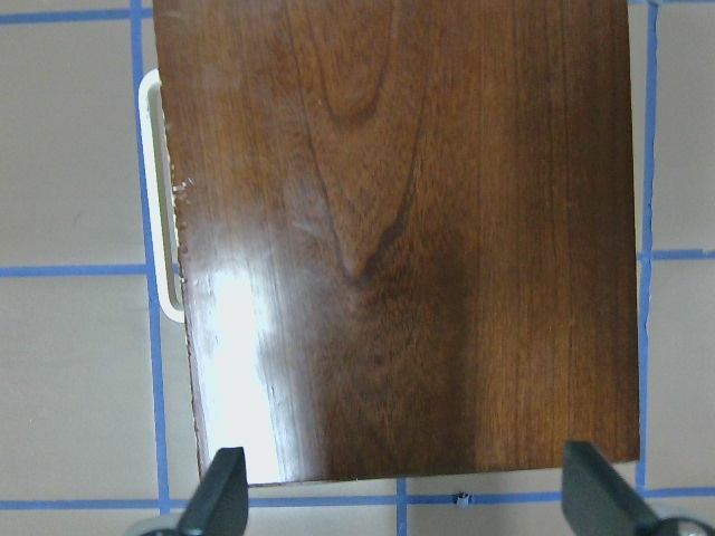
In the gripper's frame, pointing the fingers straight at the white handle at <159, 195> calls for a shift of 14.8 centimeters to the left and 8.5 centimeters up.
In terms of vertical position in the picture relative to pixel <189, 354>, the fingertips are further down.
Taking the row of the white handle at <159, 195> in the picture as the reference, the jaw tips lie below it.
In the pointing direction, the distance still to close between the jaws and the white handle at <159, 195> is 19.6 centimeters.
